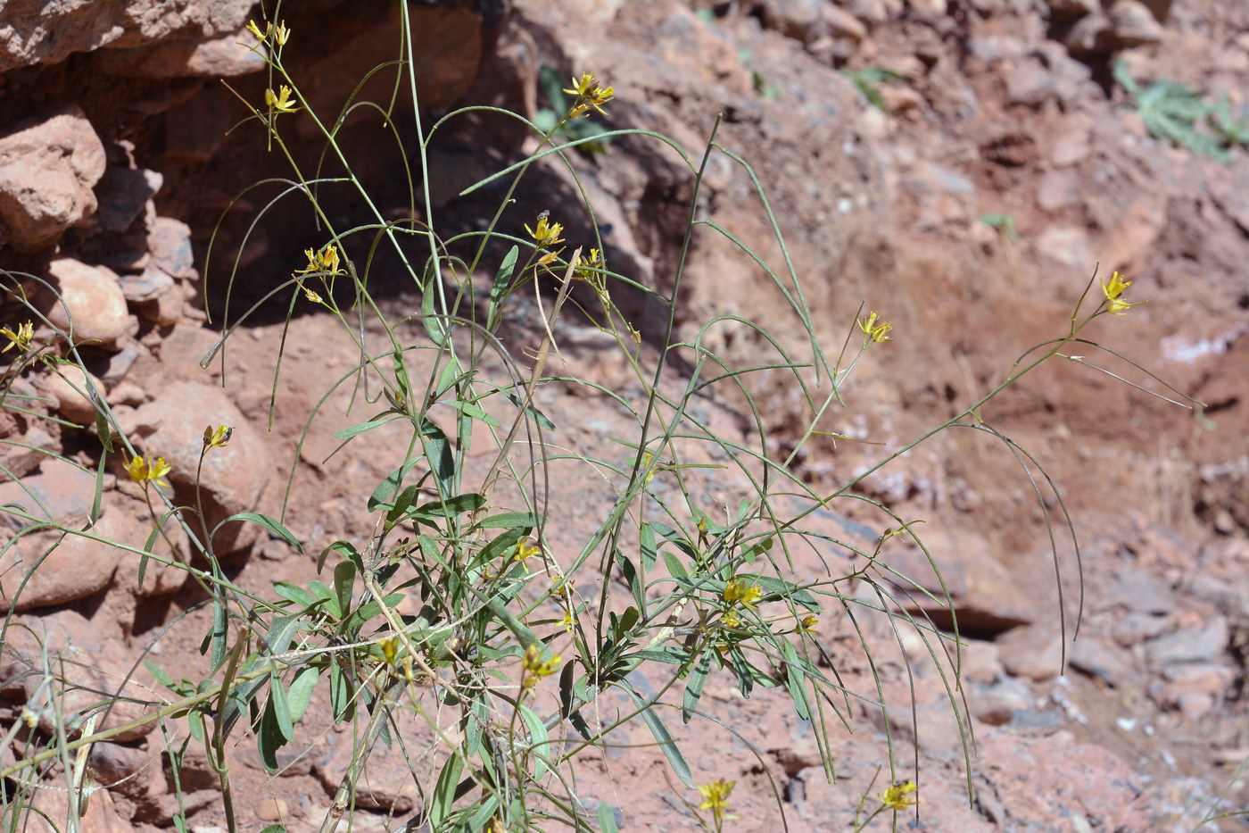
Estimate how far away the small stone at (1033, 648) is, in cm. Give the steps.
Endpoints: (998, 652), (1062, 652)
Physical span: about 25.9 cm
Span in the image = 1062 - 998 = 64 px
Focal length: about 950 px
Distance = focal length * physical span / span in the image = 950 * 25.9 / 64 = 384.5 cm
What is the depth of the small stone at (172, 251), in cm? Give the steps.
Endpoints: (172, 218), (172, 277)
Physical span: about 15.1 cm
Span in the image = 277 - 218 = 59 px
Distance = focal length * physical span / span in the image = 950 * 15.1 / 59 = 243.1 cm
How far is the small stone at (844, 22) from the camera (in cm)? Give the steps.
Endpoints: (821, 12), (867, 34)
Physical span: about 31.0 cm
Span in the image = sqrt((867 - 821)^2 + (34 - 12)^2) = 51 px
Distance = focal length * physical span / span in the image = 950 * 31.0 / 51 = 577.5 cm
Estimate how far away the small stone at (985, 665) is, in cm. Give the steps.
Endpoints: (982, 640), (982, 684)
Physical span: about 16.3 cm
Span in the image = 684 - 640 = 44 px
Distance = focal length * physical span / span in the image = 950 * 16.3 / 44 = 351.9 cm
